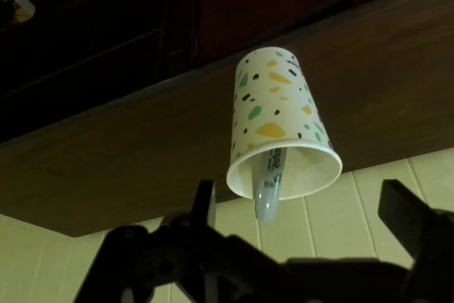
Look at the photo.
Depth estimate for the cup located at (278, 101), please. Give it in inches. 8.7 in
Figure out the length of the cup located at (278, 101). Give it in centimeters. 12.8 cm
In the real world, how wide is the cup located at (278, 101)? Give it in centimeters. 7.1 cm
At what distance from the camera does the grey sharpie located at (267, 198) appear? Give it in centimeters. 25.1 cm
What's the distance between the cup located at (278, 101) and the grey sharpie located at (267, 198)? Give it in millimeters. 80 mm
